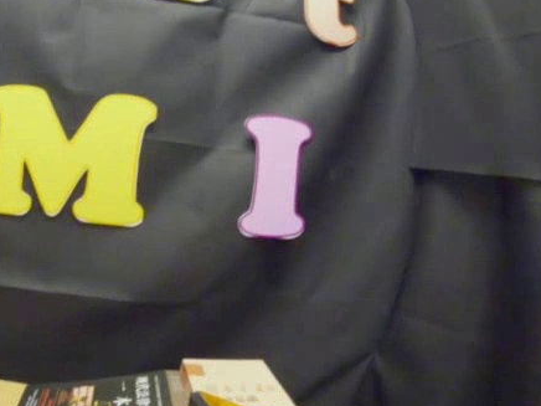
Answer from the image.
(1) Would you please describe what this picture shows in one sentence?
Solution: Colourful cut-out letters, including a yellow M and a purple I, are on a creased black cloth, with some printed items such as books or boxes along the bottom edge.
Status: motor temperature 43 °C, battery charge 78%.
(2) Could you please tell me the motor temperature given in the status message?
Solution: 43 °C
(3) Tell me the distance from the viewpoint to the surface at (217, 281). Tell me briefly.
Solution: It's about 87.2cm away.
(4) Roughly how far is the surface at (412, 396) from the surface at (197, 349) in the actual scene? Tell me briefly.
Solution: Around 59.5cm.
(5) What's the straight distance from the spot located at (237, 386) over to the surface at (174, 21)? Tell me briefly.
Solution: Approximately 86.2cm.
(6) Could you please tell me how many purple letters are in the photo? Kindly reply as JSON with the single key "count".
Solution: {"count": 1}
